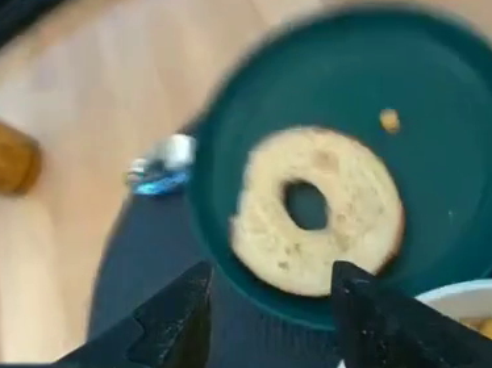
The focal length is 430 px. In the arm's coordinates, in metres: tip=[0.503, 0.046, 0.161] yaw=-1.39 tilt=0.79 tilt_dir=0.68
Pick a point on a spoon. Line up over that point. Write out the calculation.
Spoon: pixel (162, 166)
Spot straight below the gripper: (372, 315)
Error right in the picture ≈ -0.135 m
Error up in the picture ≈ 0.109 m
Picture right, in the arm's axes = (cos(yaw), sin(yaw)) = (cos(-1.39), sin(-1.39)) = (0.180, -0.984)
Picture up, in the arm's axes = (-sin(yaw), cos(yaw)) = (0.984, 0.180)
Move = error right × picture right + error up × picture up = -0.135 × (0.180, -0.984) + 0.109 × (0.984, 0.180) = (0.083, 0.152) m
New position = tip + move = (0.503, 0.046) + (0.083, 0.152) = (0.586, 0.198) m
Distance to move = √(0.083² + 0.152²) = 0.173 m
Lined up before the move (within 0.02 m)? 0.173 ≥ 0.02, so no
